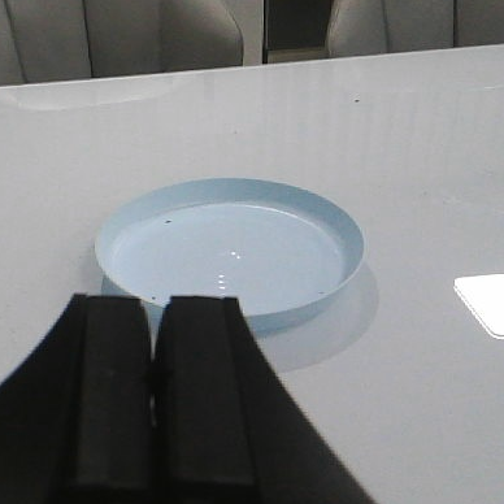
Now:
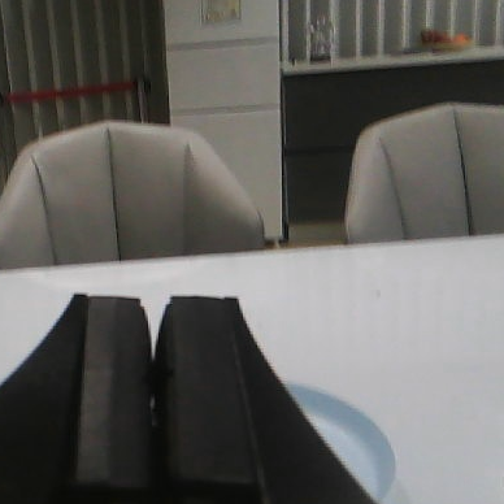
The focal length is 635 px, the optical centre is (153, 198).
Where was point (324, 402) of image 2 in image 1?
[294, 196]
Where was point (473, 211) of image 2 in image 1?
[460, 23]
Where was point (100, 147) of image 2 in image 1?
out of view
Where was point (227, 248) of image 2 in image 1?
[204, 67]
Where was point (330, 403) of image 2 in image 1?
[302, 201]
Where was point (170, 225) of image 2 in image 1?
[145, 43]
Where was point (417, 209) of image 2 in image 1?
[403, 22]
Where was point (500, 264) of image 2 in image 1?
[483, 73]
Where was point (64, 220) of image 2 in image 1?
[32, 37]
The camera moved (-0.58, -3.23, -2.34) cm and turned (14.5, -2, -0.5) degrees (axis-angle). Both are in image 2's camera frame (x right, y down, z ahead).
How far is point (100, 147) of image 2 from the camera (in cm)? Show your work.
Match in image 1: out of view, so can't triangulate
Depth by eye ≈ 119.1 cm
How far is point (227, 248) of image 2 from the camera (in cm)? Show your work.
Match in image 1: (204, 67)
Lens distortion: small
With the camera's turn undone = (204, 67) rotated by (-14.5, 2, 0.5) degrees = (226, 230)
Shift in y = 230 - 248 = -18 px
Pixels from centre = 230 - 198 = 32 px
Depth = (focal length × move down - pixels from centre × move ahead) / shift = (635 × (-3.23) - 32 × (-2.34)) / (-18) = (-2051.05 - (-74.88)) / (-18) = -1976.17 / (-18) = 109.8 cm
